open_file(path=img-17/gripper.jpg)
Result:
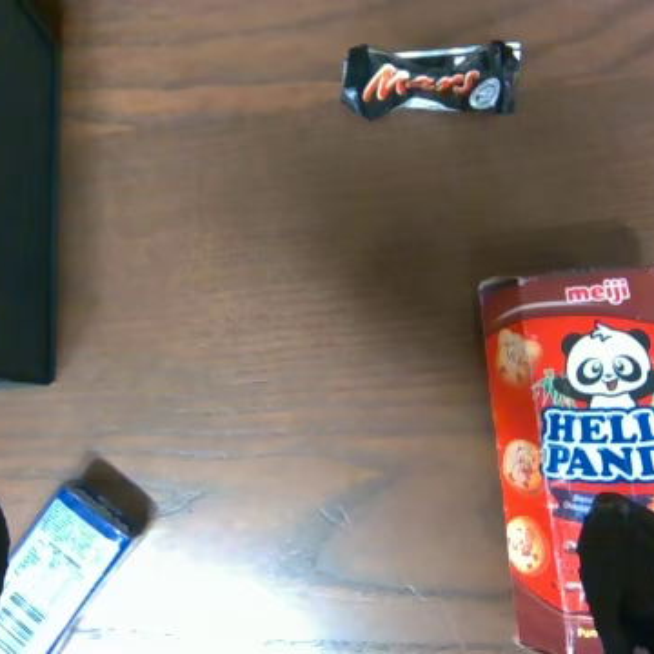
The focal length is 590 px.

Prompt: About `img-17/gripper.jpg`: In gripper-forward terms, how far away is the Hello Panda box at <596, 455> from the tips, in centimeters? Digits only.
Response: 10.6

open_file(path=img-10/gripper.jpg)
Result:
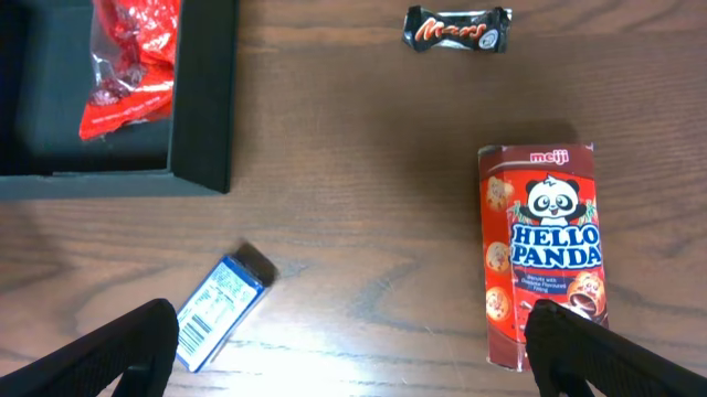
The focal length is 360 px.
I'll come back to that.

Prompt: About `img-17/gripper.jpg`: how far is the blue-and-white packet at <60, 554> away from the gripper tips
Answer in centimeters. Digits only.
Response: 18.7

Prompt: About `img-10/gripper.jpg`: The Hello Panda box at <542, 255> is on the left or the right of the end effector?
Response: right

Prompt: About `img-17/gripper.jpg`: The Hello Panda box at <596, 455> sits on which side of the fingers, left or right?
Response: right

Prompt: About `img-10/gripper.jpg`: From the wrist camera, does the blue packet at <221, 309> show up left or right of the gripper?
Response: left

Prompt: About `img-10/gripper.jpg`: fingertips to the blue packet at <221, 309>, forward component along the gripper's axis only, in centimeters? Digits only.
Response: 12.4

